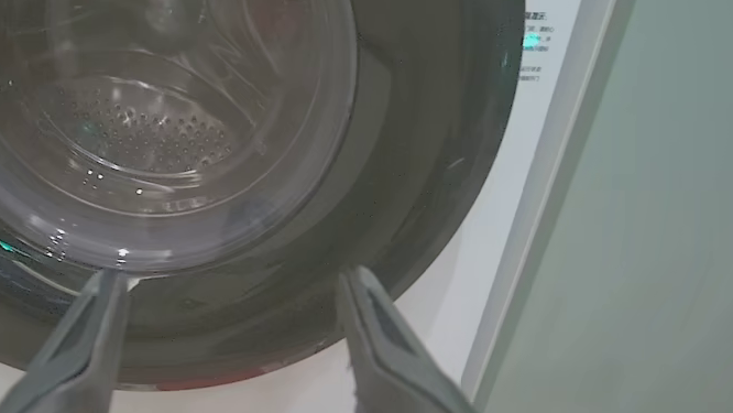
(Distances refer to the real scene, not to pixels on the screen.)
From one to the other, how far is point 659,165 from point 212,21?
380 millimetres

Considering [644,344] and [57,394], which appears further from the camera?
[644,344]

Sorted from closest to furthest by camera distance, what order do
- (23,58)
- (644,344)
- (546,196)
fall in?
(23,58), (546,196), (644,344)

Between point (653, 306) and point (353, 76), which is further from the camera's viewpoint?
point (653, 306)

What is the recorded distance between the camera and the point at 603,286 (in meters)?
0.559

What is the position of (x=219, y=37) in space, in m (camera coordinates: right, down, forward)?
(-0.103, -0.120, 0.376)

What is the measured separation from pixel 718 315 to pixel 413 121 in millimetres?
437

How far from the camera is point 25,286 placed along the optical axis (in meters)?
0.373

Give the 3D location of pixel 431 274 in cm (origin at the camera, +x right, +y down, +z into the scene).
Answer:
(5.4, 5.9, 49.2)

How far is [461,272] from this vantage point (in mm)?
500

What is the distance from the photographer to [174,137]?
406mm

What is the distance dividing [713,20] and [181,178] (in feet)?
1.355

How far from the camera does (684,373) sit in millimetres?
662

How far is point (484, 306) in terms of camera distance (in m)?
0.537

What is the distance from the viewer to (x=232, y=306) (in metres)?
0.422

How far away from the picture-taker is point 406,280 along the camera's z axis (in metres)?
0.426

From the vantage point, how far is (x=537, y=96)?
1.418ft

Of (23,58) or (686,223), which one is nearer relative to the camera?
(23,58)

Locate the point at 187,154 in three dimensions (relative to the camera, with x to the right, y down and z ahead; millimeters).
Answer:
(-140, -42, 415)

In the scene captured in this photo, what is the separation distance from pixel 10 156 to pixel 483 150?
351 millimetres

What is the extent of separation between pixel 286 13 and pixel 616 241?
0.357 meters

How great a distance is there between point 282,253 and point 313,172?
6.8cm

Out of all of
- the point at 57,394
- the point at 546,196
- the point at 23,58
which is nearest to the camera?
the point at 57,394
